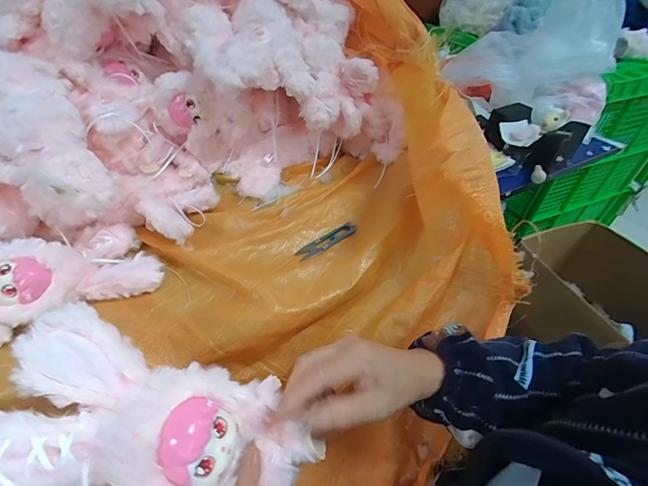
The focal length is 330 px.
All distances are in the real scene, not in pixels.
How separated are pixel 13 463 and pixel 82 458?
37 mm

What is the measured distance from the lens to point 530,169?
2.091 ft

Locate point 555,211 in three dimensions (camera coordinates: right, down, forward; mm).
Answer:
(748, -103, 1060)

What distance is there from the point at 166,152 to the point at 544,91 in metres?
0.794

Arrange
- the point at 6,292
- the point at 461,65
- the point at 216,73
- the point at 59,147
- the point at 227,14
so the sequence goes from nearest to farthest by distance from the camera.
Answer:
the point at 6,292
the point at 59,147
the point at 216,73
the point at 227,14
the point at 461,65

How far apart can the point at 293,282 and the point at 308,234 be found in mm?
89

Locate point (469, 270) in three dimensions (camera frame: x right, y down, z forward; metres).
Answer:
(0.196, 0.038, 0.441)

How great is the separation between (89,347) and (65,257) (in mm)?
195

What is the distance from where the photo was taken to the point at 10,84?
37.9 centimetres

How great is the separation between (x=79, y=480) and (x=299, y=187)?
437 mm

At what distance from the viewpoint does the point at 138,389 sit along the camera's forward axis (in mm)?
215

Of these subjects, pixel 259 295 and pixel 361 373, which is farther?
pixel 259 295

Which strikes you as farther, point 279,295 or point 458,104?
point 458,104

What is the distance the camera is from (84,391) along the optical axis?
22.8 cm

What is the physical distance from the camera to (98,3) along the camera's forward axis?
40.1cm

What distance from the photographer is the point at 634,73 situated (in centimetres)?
82.3

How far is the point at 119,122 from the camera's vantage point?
41.9cm

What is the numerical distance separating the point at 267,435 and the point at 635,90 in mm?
1132

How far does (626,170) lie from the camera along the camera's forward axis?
106.2 cm

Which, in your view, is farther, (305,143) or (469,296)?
(305,143)

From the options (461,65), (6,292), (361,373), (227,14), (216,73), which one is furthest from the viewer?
(461,65)

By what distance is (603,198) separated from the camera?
1.119 m

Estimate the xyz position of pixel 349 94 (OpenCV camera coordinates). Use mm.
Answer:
(43, -251, 556)
